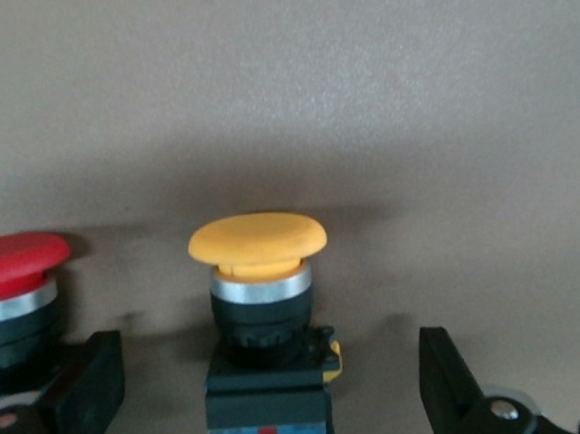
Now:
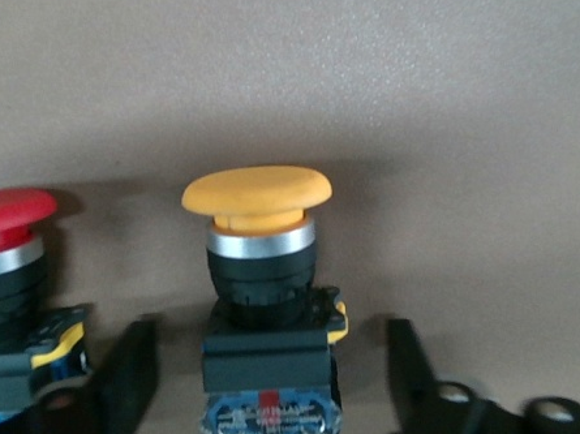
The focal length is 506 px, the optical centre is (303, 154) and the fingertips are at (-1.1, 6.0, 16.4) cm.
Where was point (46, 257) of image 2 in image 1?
[59, 298]
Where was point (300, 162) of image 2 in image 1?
[297, 203]
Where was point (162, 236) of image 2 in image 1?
[168, 277]
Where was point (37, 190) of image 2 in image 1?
[51, 235]
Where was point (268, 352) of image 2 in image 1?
[267, 390]
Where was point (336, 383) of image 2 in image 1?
[331, 419]
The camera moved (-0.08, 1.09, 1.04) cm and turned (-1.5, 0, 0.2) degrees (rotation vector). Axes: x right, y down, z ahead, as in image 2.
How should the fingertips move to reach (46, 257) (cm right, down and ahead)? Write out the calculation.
Match in image 1: (59, 298)
Lens distortion: small
With the camera's turn undone = (59, 298) rotated by (1.5, 0, -0.2) degrees = (61, 285)
Parallax in y = 285 - 257 = 28 px
Pixels from centre = 285 - 154 = 131 px
Depth = (focal length * move down - pixels from centre * move ahead) / parallax = (506 * 1.09 - 131 * 1.04) / 28 = (551.54 - 136.24) / 28 = 415.3 / 28 = 14.8 cm
Right of the camera = (x - centre x) * depth / focal length = (46 - 303) * 14.8 / 506 = -7.5 cm
Down from the camera = (y - centre y) * depth / focal length = (257 - 154) * 14.8 / 506 = 3.0 cm
From the fingertips = (right, down, depth) - fingertips = (-7.5, 3.0, 14.8) - (-1.1, 6.0, 16.4) = (-6.4, -3.0, -1.6) cm
Between the fingers? no
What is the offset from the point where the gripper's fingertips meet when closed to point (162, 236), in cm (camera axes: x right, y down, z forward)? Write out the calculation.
Match in image 1: (168, 277)
Lens distortion: small
With the camera's turn undone = (168, 277) rotated by (1.5, 0, -0.2) degrees = (169, 264)
Parallax in y = 264 - 236 = 28 px
Pixels from centre = 264 - 154 = 110 px
Depth = (focal length * move down - pixels from centre * move ahead) / parallax = (506 * 1.09 - 110 * 1.04) / 28 = (551.54 - 114.4) / 28 = 437.14 / 28 = 15.6 cm
Right of the camera = (x - centre x) * depth / focal length = (162 - 303) * 15.6 / 506 = -4.3 cm
Down from the camera = (y - centre y) * depth / focal length = (236 - 154) * 15.6 / 506 = 2.5 cm
From the fingertips = (right, down, depth) - fingertips = (-4.3, 2.5, 15.6) - (-1.1, 6.0, 16.4) = (-3.2, -3.5, -0.8) cm
Between the fingers? no
